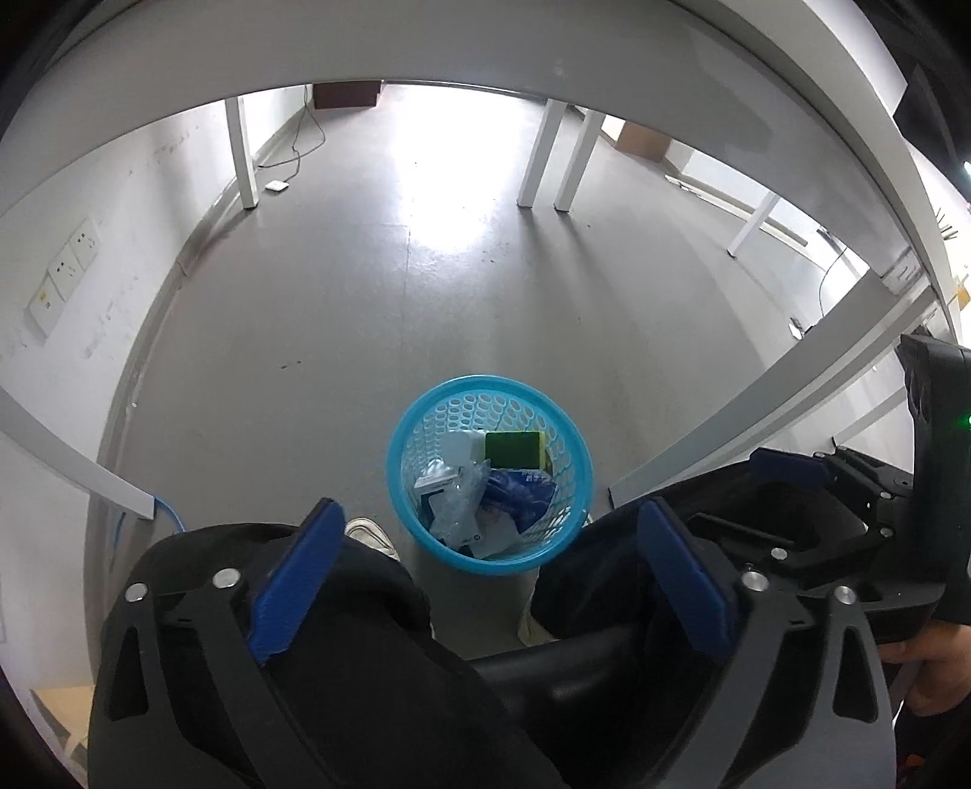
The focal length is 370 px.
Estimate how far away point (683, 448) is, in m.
0.51
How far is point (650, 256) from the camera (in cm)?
122.6
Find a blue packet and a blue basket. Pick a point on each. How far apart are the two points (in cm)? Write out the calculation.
Blue packet: at (524, 494), depth ~ 51.8 cm
Blue basket: at (477, 401), depth ~ 53.5 cm
Offset across the image ~ 14.8 cm
Depth offset = 53.5 - 51.8 = 1.7 cm
Total distance = sqrt(offset across the image**2 + depth offset**2) = sqrt(14.8**2 + 1.7**2) = 14.9 cm
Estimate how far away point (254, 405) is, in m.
0.66
